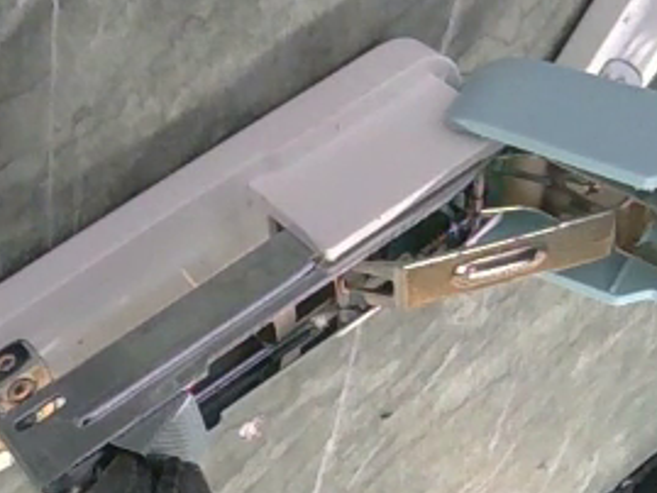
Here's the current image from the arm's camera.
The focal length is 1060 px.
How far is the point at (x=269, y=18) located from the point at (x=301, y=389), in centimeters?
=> 9.4 cm
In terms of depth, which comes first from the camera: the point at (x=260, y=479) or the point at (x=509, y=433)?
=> the point at (x=260, y=479)
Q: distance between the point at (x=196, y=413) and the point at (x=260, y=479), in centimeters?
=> 9.2 cm
